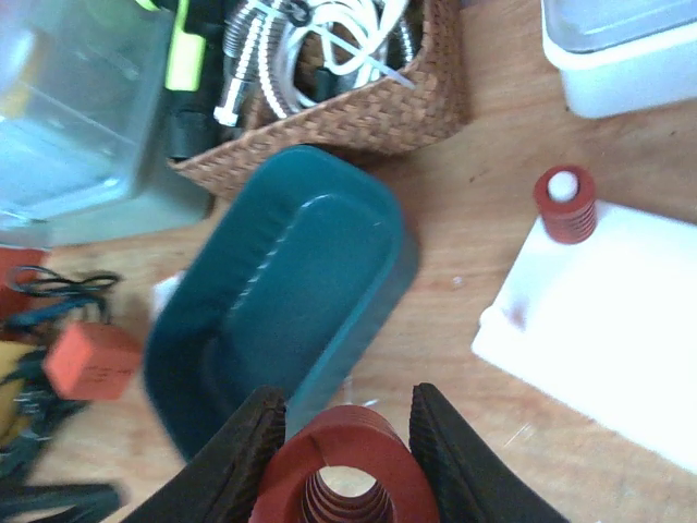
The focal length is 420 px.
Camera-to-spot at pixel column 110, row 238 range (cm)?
55.0 cm
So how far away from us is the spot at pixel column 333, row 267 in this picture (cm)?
36.5 cm
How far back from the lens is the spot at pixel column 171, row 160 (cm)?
39.2 cm
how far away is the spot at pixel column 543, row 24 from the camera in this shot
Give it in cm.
25.5 cm
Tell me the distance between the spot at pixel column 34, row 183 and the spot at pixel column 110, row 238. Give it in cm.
16.2 cm
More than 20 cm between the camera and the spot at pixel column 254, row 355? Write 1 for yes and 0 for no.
1
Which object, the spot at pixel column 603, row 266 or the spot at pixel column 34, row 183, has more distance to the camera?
the spot at pixel column 34, row 183
